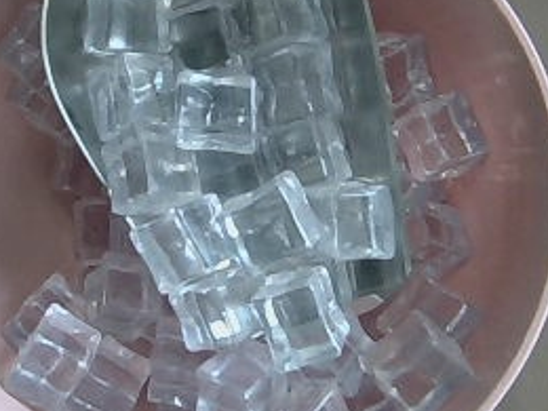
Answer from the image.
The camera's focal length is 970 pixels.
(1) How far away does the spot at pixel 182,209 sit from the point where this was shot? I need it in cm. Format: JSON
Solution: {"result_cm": 29.2}
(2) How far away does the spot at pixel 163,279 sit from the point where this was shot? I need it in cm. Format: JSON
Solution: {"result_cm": 29.4}
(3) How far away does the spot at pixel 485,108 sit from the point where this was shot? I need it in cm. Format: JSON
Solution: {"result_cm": 32.2}
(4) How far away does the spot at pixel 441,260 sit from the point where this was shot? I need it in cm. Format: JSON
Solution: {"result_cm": 33.6}
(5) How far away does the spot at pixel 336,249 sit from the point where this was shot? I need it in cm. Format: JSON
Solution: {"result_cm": 28.8}
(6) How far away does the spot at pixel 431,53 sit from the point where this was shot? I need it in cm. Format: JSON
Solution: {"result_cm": 33.4}
